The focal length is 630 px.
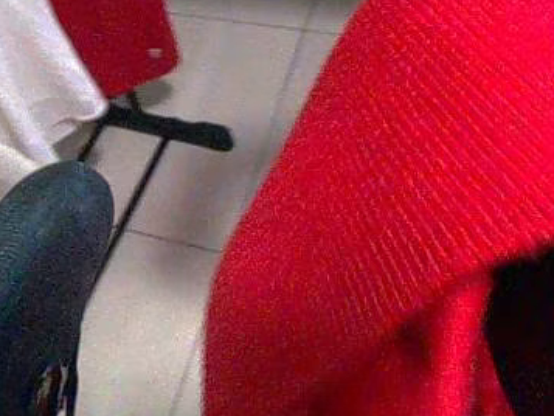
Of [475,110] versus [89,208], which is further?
[89,208]

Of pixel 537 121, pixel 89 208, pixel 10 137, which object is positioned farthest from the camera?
pixel 10 137

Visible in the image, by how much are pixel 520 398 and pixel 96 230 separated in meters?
0.062

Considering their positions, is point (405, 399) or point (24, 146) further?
point (24, 146)

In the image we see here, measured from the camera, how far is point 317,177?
8.2 centimetres

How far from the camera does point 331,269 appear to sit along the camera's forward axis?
7.6cm

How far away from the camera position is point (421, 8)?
0.075 metres

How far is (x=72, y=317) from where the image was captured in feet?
0.270

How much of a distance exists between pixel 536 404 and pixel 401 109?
0.041 m

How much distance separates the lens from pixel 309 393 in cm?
7.9

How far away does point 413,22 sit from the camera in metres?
0.075

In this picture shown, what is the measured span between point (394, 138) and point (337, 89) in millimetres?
14

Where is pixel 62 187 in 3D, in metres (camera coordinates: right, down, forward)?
(-0.030, -0.003, 0.086)

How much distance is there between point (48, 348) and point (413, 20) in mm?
58

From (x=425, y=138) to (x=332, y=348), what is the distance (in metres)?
0.027

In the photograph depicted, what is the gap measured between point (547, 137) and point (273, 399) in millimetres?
48

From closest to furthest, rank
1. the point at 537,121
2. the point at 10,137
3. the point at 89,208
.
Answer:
the point at 537,121
the point at 89,208
the point at 10,137

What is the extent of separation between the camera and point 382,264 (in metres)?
0.070

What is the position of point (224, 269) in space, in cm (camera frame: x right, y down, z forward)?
(-0.8, 0.9, 9.8)

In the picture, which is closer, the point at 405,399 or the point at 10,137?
the point at 405,399

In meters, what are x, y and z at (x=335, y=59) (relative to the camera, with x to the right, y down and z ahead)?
(0.008, -0.021, 0.086)

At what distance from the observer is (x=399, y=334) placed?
0.073 metres

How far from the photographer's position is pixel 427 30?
73 millimetres
